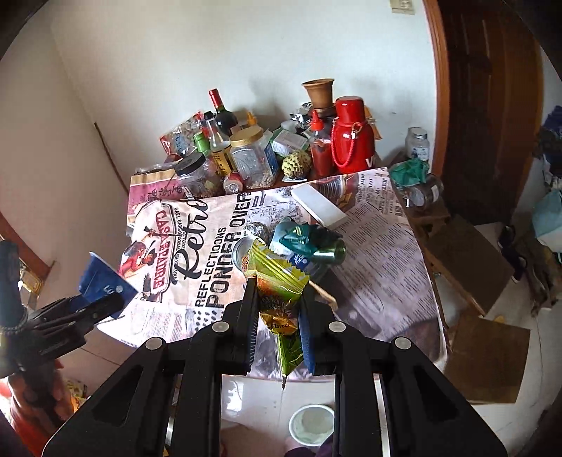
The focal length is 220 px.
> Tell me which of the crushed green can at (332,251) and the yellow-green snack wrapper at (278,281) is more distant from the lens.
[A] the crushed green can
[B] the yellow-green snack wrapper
A
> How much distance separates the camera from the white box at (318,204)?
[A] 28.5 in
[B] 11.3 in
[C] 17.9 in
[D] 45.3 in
C
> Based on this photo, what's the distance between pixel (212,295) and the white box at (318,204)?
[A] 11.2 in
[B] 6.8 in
A
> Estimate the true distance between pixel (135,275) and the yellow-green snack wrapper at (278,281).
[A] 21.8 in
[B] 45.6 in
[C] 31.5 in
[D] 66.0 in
A
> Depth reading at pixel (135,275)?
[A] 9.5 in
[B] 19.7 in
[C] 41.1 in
B
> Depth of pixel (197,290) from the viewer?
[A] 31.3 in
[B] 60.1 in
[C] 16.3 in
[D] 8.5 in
C
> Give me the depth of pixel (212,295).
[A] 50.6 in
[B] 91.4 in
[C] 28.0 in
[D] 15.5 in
D
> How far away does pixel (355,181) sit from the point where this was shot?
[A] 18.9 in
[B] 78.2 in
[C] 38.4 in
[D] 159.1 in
A
